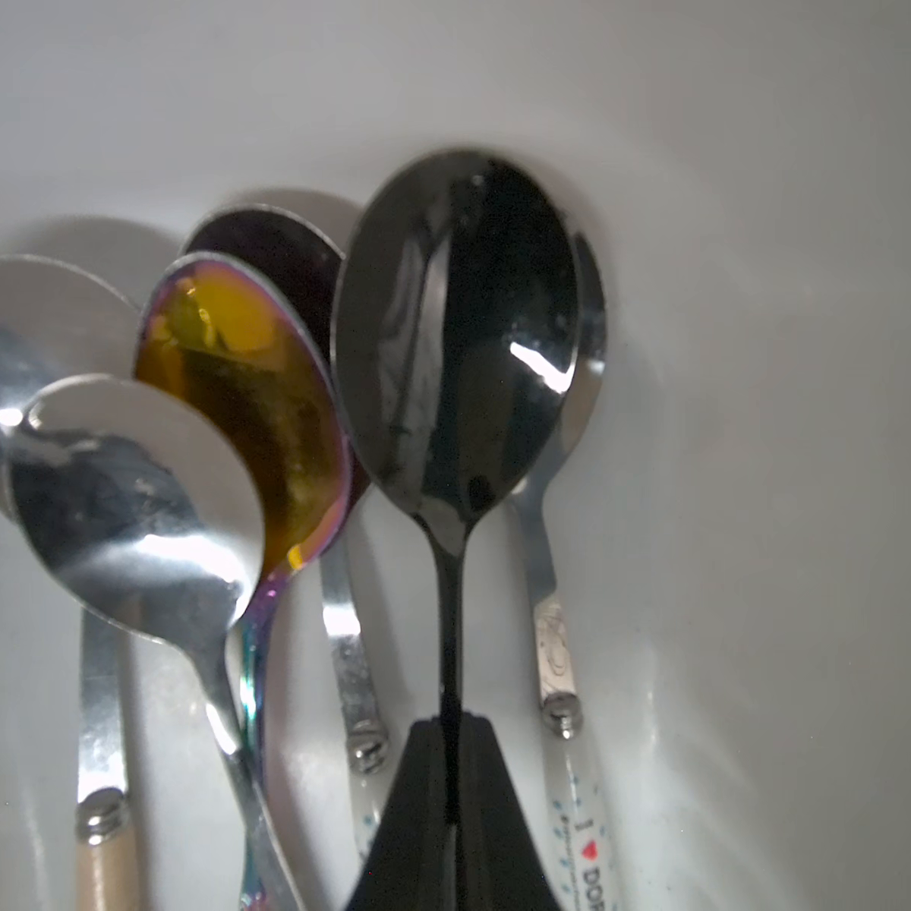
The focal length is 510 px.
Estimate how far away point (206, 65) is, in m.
0.085
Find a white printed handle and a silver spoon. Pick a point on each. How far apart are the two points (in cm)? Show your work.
White printed handle: pixel (581, 840), depth ≈ 11.0 cm
Silver spoon: pixel (135, 498), depth ≈ 7.7 cm
Difference across the image ≈ 10.4 cm
Depth difference = 11.0 − 7.7 = 3.3 cm
Straight-line distance = √(difference across the image² + depth difference²) = √(10.4² + 3.3²) = 10.9 cm
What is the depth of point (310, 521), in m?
0.086
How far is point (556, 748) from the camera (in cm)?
10.8
